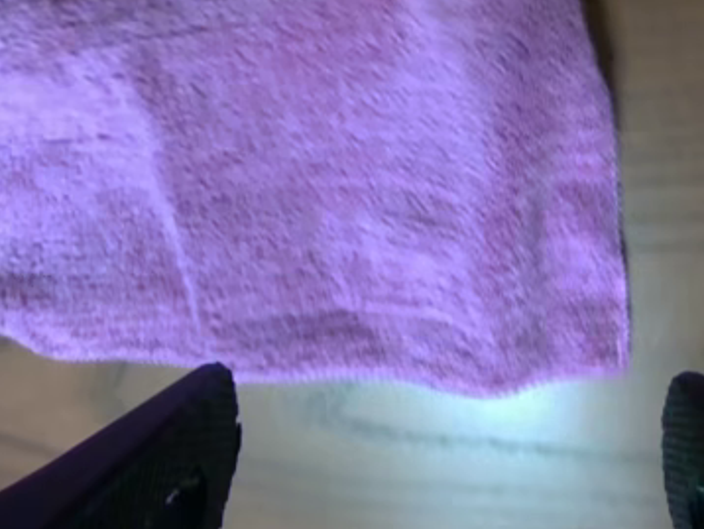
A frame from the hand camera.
1. Along the approach direction, how far is the fabric seen at (219, 97) past the fingertips? Tell me briefly.
Approximately 0.119 m.
2. Would the gripper have to move left or right to meet the fabric seen at (219, 97)? Answer in a sentence.
It's left for the fabric seen at (219, 97).
